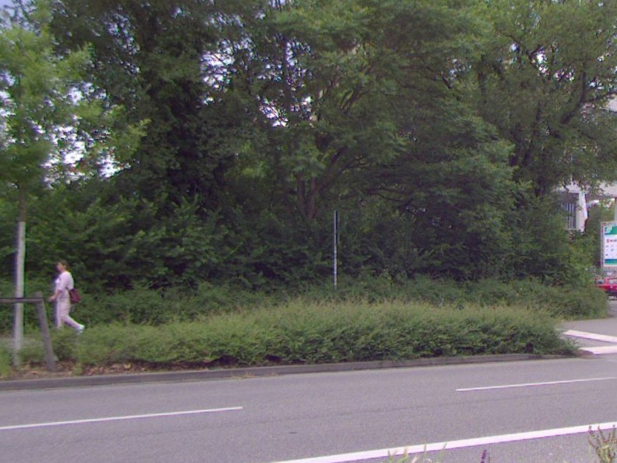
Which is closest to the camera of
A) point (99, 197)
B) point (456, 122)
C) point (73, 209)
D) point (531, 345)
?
point (531, 345)

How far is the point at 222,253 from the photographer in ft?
67.2

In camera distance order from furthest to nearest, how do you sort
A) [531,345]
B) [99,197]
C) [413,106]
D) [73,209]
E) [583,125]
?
[583,125] > [413,106] > [99,197] > [73,209] > [531,345]

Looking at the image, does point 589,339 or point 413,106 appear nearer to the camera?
point 589,339

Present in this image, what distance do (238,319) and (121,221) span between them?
294 inches

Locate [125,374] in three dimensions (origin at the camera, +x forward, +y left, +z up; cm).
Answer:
(1149, 265, -206)

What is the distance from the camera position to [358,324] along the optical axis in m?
12.9

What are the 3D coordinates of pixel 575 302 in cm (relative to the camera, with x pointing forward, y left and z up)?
(2335, -893, -227)

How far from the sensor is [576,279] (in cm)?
2598

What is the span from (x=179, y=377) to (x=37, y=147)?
3718 mm

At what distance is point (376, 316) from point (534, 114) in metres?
19.2

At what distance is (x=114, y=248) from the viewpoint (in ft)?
63.0

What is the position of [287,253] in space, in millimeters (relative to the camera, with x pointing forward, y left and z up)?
(21595, 528, -610)

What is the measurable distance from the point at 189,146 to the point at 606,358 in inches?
517

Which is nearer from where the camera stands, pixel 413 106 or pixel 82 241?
pixel 82 241

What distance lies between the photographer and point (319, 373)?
11318mm

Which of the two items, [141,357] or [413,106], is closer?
[141,357]

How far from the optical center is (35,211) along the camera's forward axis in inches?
766

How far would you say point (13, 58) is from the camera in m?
11.8

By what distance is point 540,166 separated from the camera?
32906mm

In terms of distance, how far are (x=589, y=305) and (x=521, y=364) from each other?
13500 mm

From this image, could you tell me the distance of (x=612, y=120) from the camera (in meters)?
32.9

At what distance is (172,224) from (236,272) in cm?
234
